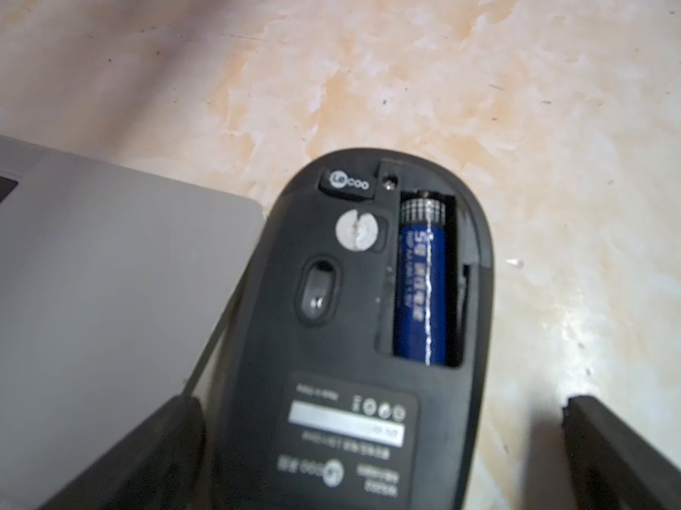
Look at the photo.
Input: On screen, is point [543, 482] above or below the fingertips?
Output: below
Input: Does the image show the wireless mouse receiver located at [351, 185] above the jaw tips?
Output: yes
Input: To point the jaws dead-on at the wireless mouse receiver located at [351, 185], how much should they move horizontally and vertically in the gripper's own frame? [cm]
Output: left: 0.6 cm and up: 4.8 cm
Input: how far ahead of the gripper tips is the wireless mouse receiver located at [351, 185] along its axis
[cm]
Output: around 2.7 cm
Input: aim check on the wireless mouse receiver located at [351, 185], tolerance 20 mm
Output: no
